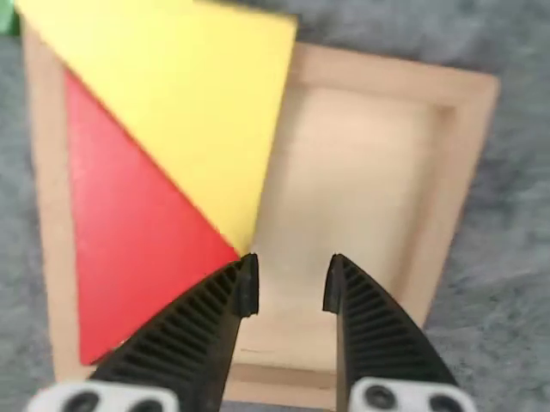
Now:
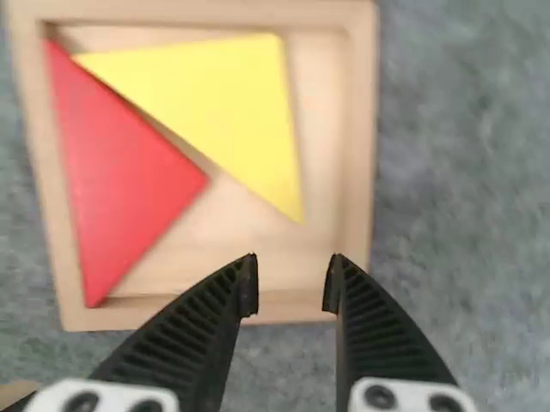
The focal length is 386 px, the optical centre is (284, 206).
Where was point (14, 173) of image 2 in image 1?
[30, 246]
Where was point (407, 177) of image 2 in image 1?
[491, 262]
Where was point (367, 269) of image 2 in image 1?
hidden
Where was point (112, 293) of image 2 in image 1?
hidden
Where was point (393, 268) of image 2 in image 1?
[457, 356]
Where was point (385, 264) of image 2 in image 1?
[448, 351]
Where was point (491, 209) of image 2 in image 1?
out of view
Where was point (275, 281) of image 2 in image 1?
[318, 364]
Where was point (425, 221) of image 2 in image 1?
[505, 311]
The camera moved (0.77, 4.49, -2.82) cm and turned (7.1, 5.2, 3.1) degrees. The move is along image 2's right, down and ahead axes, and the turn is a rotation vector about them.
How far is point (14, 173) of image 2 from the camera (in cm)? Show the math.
In image 1: (30, 246)
Lens distortion: small
Corrected for the turn = (30, 246) rotated by (-7.1, -5.2, -3.1) degrees = (-26, 316)
Shift in y = 316 - 173 = 143 px
Pixels from centre = 316 - 206 = 110 px
Depth = (focal length * move down - pixels from centre * move ahead) / shift = (386 * 4.49 - 110 * (-2.82)) / 143 = (1733.14 - (-310.2)) / 143 = 2043.34 / 143 = 14.3 cm
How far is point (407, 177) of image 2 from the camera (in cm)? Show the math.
In image 1: (491, 262)
Lens distortion: small
Corrected for the turn = (491, 262) rotated by (-7.1, -5.2, -3.1) degrees = (456, 298)
Shift in y = 298 - 177 = 121 px
Pixels from centre = 298 - 206 = 92 px
Depth = (focal length * move down - pixels from centre * move ahead) / shift = (386 * 4.49 - 92 * (-2.82)) / 121 = (1733.14 - (-259.44)) / 121 = 1992.58 / 121 = 16.5 cm
